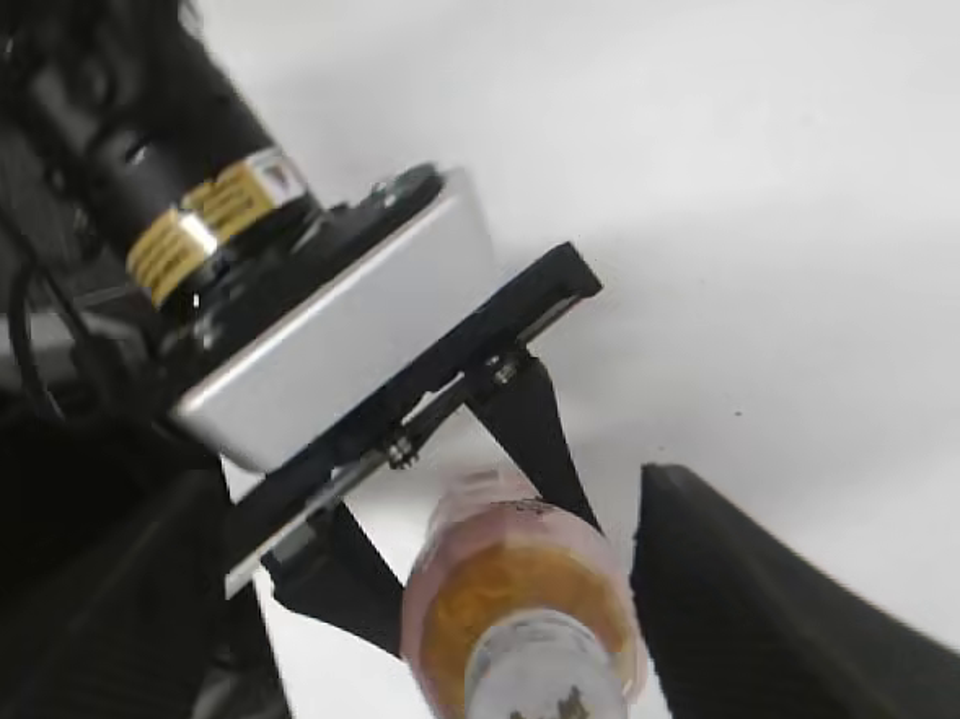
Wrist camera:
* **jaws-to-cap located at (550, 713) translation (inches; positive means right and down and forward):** [+0.8, +1.7, +0.2]
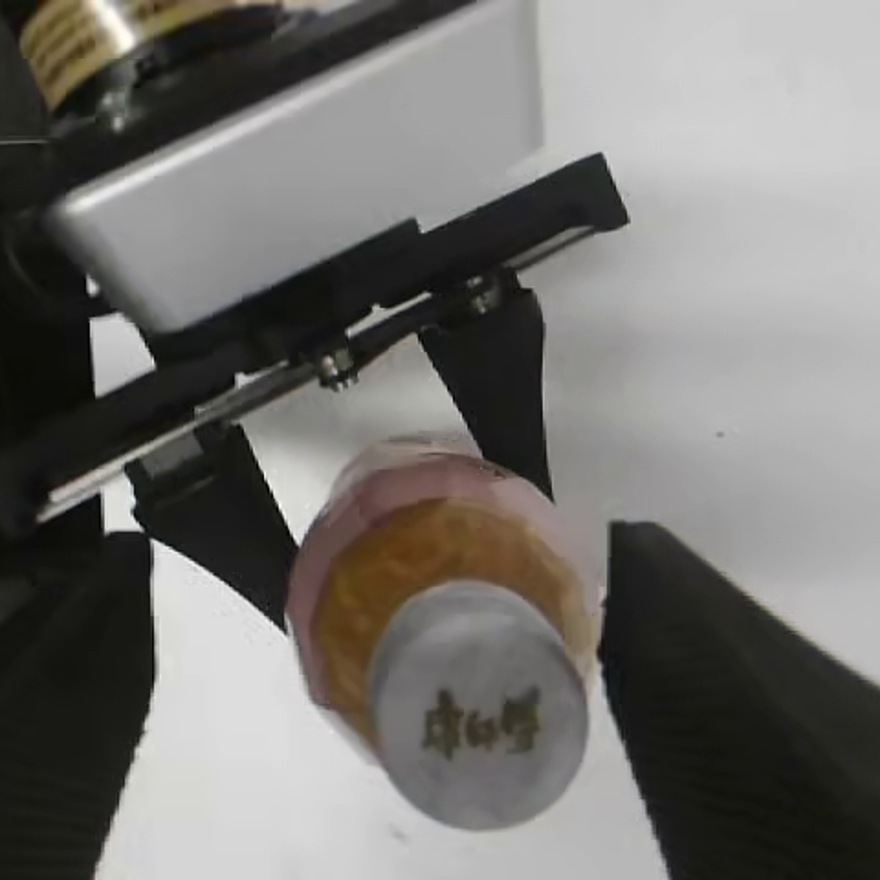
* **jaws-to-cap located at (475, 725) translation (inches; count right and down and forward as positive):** [+0.5, +0.5, -0.4]
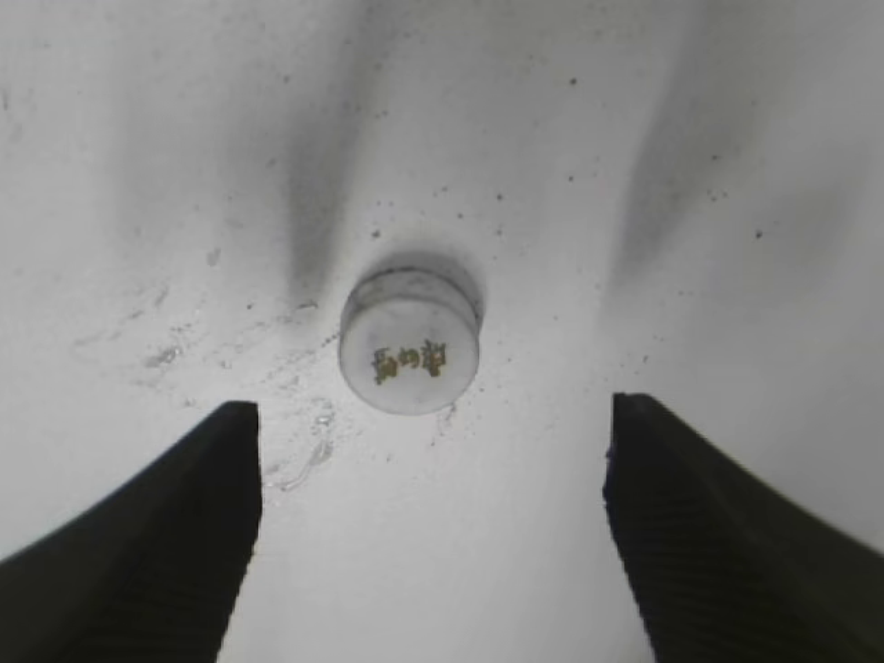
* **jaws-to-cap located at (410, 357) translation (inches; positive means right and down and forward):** [-0.2, -0.3, +0.7]
